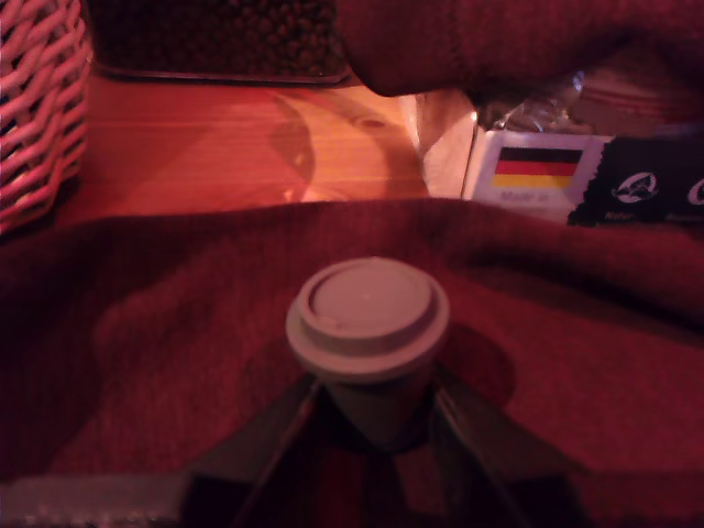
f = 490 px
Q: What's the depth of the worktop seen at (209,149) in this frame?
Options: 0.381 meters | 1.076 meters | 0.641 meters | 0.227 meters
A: 0.227 meters
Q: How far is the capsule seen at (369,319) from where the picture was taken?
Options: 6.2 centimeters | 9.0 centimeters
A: 9.0 centimeters
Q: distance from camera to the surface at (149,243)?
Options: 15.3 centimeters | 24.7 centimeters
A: 15.3 centimeters
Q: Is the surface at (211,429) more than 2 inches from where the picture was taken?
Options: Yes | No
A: Yes
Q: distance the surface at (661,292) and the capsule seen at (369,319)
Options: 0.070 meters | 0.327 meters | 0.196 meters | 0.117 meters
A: 0.117 meters
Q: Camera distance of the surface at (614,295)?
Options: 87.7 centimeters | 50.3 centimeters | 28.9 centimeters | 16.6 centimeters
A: 16.6 centimeters
